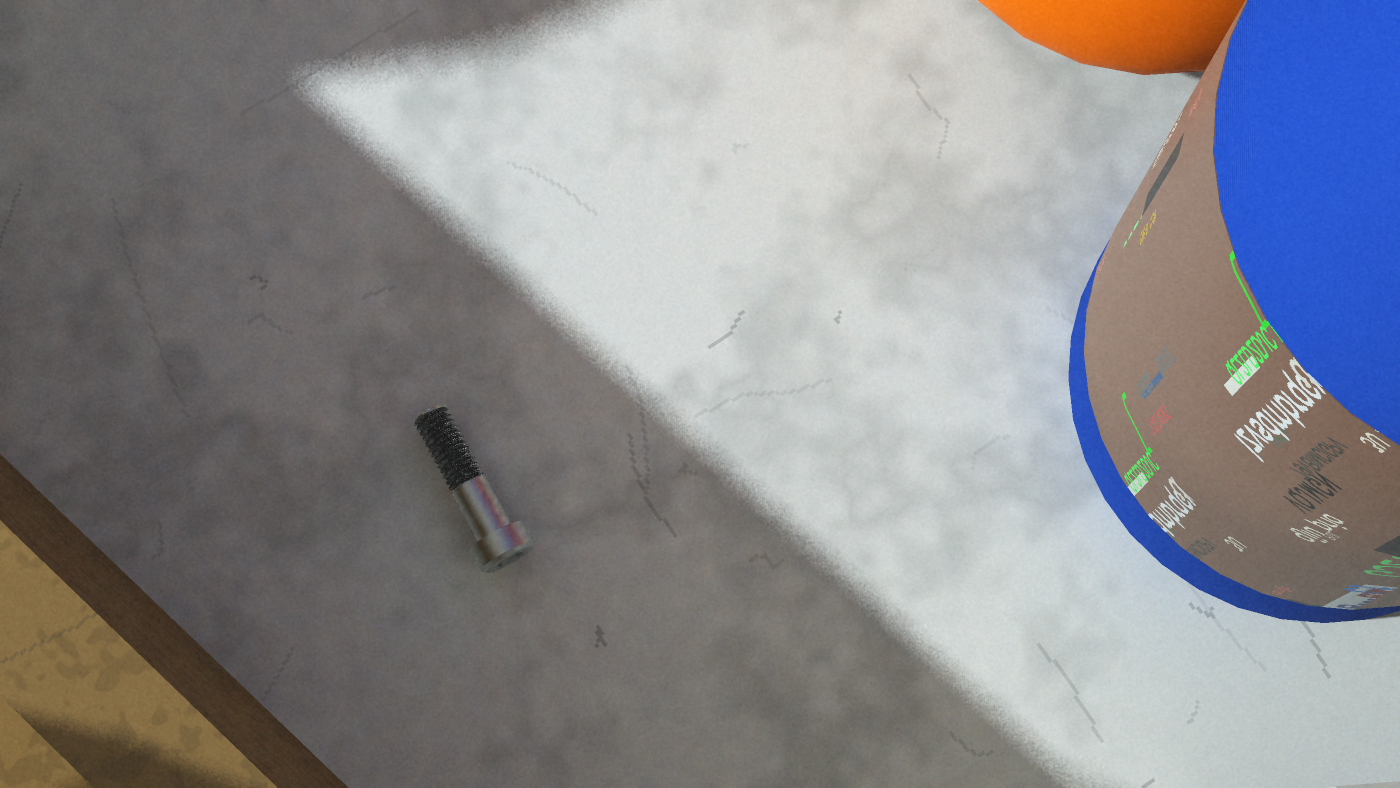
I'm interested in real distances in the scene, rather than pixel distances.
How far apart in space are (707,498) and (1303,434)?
0.102 metres

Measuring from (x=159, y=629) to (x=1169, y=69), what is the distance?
139 mm

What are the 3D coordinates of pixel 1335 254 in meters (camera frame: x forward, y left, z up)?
(0.209, -0.053, 0.012)

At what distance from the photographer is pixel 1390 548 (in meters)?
0.262

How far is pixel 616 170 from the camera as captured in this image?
1.096 feet

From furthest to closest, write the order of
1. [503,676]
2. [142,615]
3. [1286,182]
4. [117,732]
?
[503,676] > [142,615] > [117,732] > [1286,182]

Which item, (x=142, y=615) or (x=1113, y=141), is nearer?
(x=142, y=615)

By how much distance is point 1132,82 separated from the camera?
336 mm

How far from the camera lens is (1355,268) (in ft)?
0.682

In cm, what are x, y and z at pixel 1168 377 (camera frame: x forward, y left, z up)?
(26.8, -5.0, 0.2)

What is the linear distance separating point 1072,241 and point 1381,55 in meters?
0.130

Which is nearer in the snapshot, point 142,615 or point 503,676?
point 142,615

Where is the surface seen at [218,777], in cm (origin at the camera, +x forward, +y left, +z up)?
(24.4, 4.7, -3.7)

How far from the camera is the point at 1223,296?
0.237 metres

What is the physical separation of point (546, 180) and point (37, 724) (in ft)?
0.381

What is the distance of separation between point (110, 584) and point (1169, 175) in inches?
5.06

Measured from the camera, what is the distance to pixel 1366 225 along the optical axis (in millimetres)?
205

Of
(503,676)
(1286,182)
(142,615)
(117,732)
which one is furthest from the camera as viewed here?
(503,676)

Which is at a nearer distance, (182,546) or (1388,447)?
(1388,447)

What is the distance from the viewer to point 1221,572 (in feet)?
1.004

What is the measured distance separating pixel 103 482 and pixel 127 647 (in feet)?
0.274

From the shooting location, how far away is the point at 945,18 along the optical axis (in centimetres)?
33.8

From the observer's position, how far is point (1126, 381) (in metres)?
0.288
